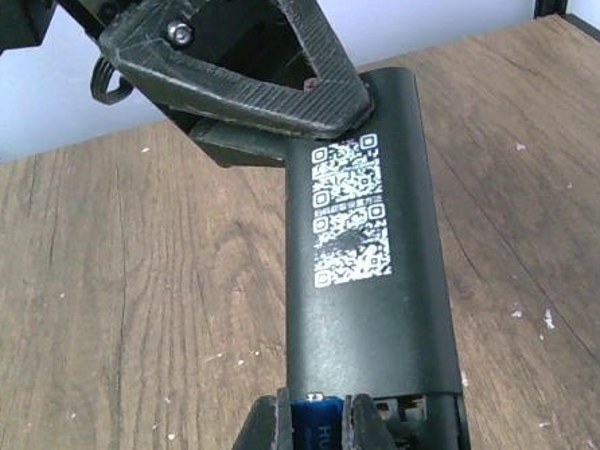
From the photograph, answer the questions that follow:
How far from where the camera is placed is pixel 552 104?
487 mm

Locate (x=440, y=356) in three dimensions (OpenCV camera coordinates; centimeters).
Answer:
(2.9, 2.7, 10.7)

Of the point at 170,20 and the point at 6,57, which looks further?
the point at 6,57

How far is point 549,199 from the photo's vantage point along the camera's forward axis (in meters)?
0.40

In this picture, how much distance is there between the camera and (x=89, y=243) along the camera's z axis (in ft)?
1.52

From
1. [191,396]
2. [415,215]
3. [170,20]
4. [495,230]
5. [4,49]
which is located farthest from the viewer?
[495,230]

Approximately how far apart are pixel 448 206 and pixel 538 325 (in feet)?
0.41

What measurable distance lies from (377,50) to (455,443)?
24.71 inches

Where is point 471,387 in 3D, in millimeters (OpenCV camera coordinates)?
(102, 97, 303)

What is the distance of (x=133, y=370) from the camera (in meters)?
0.36

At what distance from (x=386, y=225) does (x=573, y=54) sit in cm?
53.5

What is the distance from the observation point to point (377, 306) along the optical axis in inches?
4.45

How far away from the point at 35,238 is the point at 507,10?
610 mm

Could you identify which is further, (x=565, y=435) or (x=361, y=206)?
(x=565, y=435)

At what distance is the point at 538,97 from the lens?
499 millimetres

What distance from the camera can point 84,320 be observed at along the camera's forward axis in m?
0.40

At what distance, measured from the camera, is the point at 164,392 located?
0.34 meters

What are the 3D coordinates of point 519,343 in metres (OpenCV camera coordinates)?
(0.137, 0.074, 0.317)

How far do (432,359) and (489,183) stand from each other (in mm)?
350

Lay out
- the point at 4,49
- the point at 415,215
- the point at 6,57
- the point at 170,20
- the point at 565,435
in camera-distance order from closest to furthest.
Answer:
1. the point at 415,215
2. the point at 170,20
3. the point at 4,49
4. the point at 565,435
5. the point at 6,57

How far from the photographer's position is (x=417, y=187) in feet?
0.41

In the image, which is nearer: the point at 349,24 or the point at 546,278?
the point at 546,278
